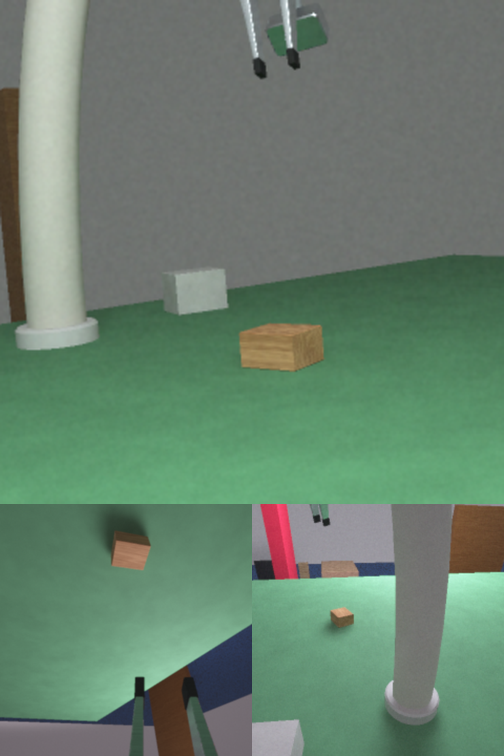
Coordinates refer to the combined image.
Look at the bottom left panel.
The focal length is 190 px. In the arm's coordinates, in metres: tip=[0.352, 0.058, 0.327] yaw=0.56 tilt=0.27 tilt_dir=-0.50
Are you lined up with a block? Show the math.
Block: at (129, 550)
Spot straight below the gripper: (128, 523)
Offset right in the picture ~ -0.003 m
Offset up in the picture ~ -0.028 m
Picture right, in the arm's axes = (cos(yaw), sin(yaw)) = (cos(0.56), sin(0.56)) = (0.847, 0.531)
Picture up, in the arm's axes = (-sin(yaw), cos(yaw)) = (-0.531, 0.847)
Move = offset right * picture right + offset up * picture up = -0.003 * (0.847, 0.531) + (-0.028) * (-0.531, 0.847) = (0.012, -0.025) m
Target = tip + move = (0.352, 0.058) + (0.012, -0.025) = (0.364, 0.033) m
Distance to move = sqrt(0.012**2 + (-0.025)**2) = 0.028 m
Lined up (within 0.02 m)? 0.028 >= 0.02, so no
